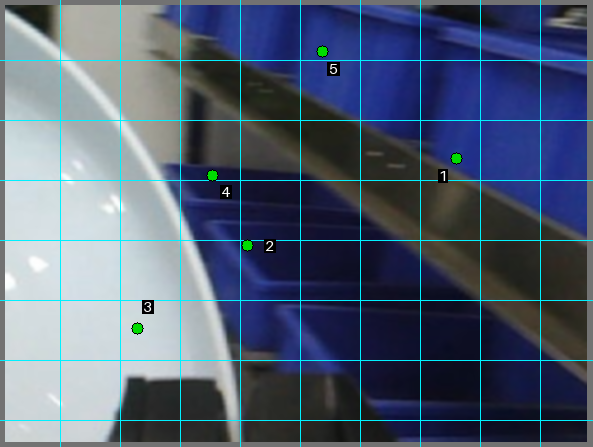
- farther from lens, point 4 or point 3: point 4
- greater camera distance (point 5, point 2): point 2
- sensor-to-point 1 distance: 1.02 meters
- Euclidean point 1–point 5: 0.37 meters
